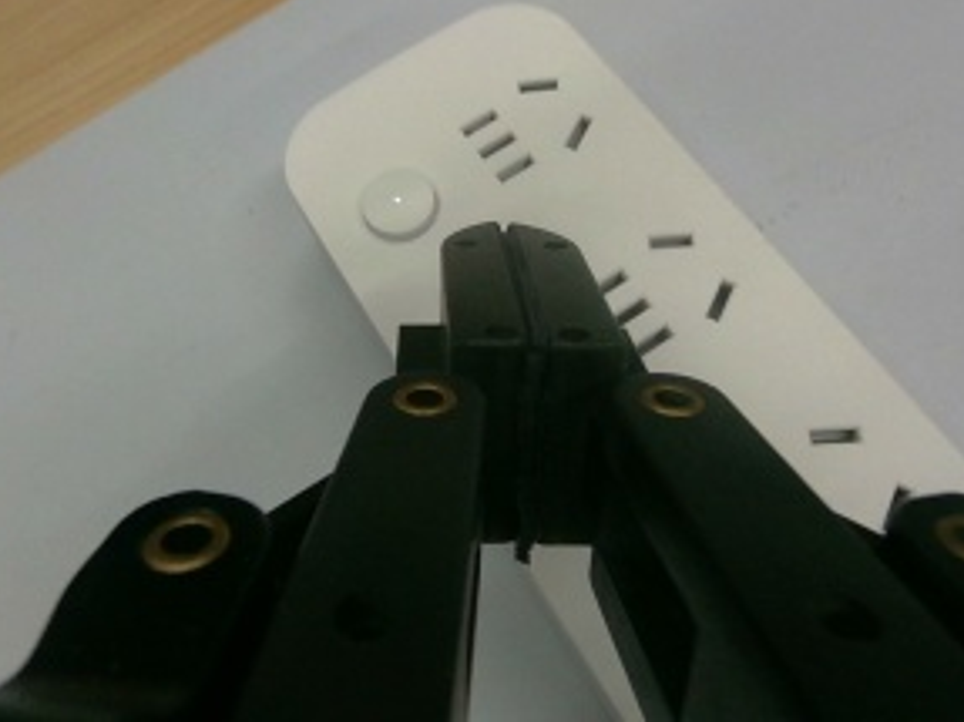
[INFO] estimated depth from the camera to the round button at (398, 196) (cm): 14.4
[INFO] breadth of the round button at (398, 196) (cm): 1.5
